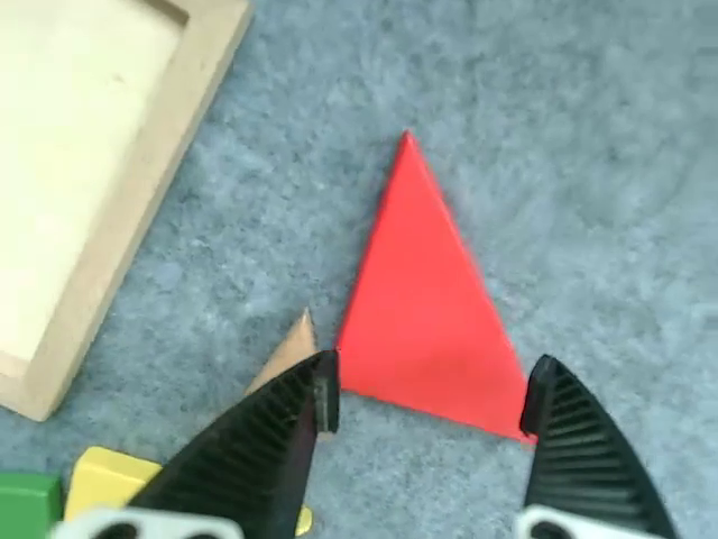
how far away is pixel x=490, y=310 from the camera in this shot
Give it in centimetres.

Depth: 13.3 cm.

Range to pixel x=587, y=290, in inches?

5.5 in from the camera.

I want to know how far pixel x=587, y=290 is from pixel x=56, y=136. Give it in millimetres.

Roughly 142 mm in a straight line.

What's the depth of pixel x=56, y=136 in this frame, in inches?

Roughly 4.8 in.

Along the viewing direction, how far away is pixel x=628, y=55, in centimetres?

Somewhere near 12.5 cm.

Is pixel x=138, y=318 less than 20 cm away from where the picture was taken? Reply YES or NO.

YES.

